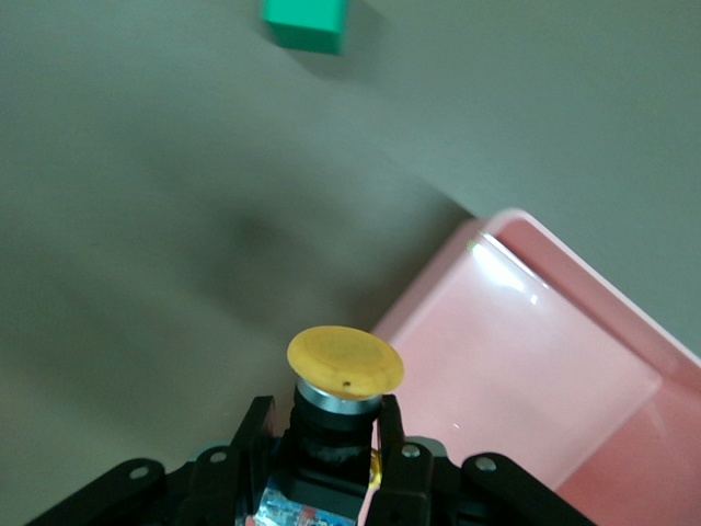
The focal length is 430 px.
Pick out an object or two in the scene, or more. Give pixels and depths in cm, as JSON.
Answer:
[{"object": "green foam cube", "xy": [307, 23], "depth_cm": 27.7}, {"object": "brown table cover", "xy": [142, 196], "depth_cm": 35.0}, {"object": "round orange cap", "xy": [344, 363], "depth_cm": 13.9}]

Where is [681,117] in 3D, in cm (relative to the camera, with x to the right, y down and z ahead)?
(25.4, -11.4, 32.5)

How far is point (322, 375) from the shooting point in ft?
0.440

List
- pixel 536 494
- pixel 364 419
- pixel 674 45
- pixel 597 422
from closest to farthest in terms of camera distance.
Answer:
pixel 536 494, pixel 364 419, pixel 674 45, pixel 597 422

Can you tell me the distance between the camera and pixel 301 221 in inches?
13.74

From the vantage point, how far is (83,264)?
14.22 inches

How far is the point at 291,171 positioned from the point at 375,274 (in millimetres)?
108

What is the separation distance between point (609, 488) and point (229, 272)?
0.359m

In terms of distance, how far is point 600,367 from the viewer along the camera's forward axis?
1.175 ft

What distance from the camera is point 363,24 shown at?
0.322 m

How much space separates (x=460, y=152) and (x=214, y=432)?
324 mm

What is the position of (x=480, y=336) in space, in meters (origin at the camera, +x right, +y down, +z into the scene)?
(0.108, 0.061, 0.358)

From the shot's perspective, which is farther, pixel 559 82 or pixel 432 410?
pixel 432 410

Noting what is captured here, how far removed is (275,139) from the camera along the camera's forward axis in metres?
0.339

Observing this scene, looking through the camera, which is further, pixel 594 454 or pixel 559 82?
pixel 594 454

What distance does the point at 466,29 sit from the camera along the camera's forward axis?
320 mm

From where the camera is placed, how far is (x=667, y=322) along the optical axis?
35.2 cm

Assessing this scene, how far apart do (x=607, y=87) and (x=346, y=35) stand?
0.204m
